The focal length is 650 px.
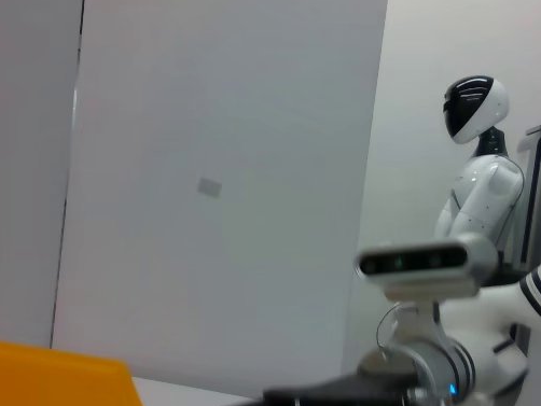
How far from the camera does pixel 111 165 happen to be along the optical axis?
0.901 m

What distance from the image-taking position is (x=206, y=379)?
89.7 centimetres

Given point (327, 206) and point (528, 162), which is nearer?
point (327, 206)

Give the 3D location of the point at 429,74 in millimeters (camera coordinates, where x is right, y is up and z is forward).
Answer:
(629, 509, 2659)

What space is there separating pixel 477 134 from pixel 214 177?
4.684 ft

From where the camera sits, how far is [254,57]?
87.0 centimetres

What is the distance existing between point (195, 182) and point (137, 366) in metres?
0.272

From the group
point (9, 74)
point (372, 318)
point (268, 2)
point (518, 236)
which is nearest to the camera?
point (9, 74)

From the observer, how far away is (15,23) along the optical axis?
751 millimetres

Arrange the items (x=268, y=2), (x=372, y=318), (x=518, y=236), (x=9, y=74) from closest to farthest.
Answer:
(x=9, y=74) < (x=268, y=2) < (x=518, y=236) < (x=372, y=318)

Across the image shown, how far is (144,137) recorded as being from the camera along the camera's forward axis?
89.4 centimetres

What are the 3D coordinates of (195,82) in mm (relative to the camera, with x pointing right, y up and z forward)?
(-100, 162, 882)

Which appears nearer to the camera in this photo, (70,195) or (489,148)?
(70,195)

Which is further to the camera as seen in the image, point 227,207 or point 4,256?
point 227,207

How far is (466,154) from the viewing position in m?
2.658

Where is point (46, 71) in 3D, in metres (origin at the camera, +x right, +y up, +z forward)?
(-0.283, 0.166, 0.832)

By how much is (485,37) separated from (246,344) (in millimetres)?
2111

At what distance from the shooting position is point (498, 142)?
6.918 feet

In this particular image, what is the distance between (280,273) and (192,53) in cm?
31.7

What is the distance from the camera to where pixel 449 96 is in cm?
212.4

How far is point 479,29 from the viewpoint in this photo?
2.624 metres

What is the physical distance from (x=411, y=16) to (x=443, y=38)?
6.03 inches

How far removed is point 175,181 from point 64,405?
41.3 cm
